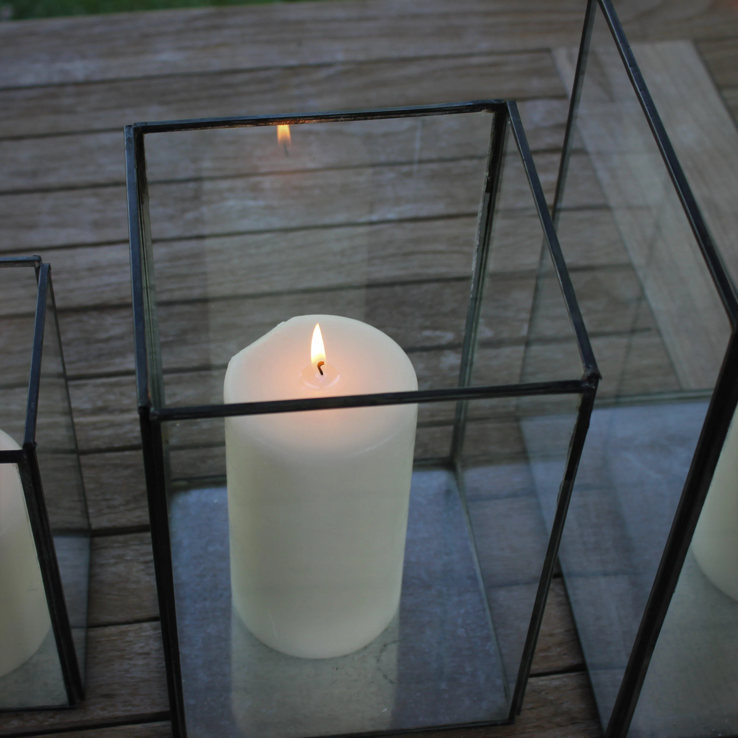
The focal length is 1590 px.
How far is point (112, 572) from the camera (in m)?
0.767
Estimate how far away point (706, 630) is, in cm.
67.7
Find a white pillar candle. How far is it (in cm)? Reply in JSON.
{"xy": [318, 486], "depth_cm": 59.3}
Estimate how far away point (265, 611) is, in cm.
66.8
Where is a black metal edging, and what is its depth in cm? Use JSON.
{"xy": [370, 401], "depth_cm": 55.2}
